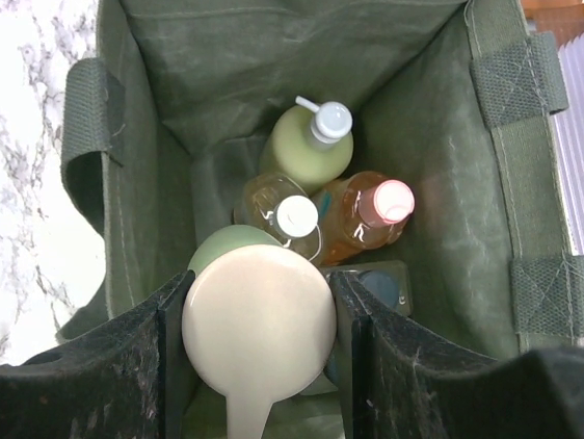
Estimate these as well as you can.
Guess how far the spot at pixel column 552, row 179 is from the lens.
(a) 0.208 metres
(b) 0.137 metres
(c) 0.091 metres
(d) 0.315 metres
a
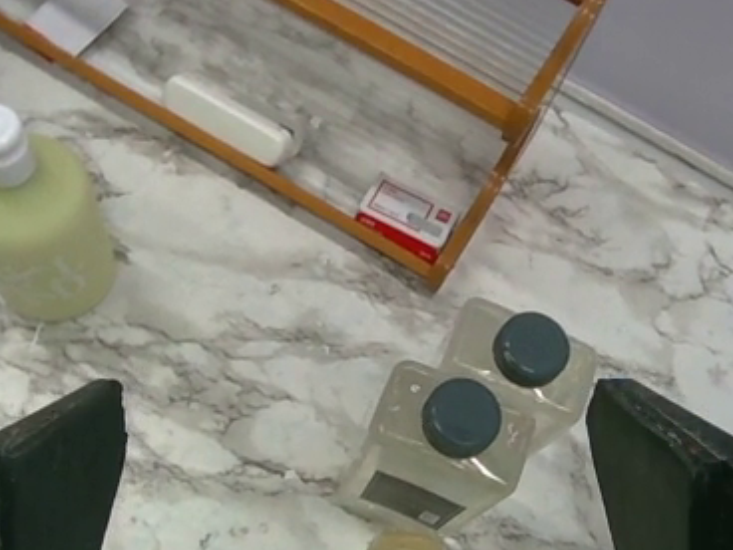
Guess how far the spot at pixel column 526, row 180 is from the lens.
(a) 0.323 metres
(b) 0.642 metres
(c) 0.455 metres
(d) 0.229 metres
b
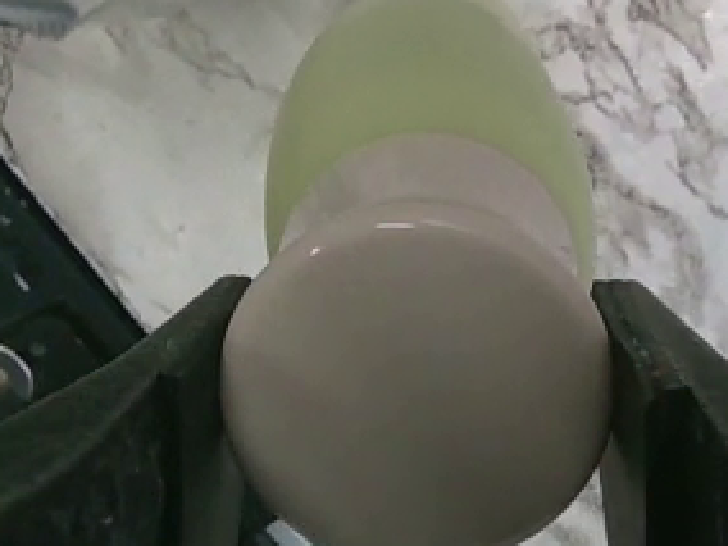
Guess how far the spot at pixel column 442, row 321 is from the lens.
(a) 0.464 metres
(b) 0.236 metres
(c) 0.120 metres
c
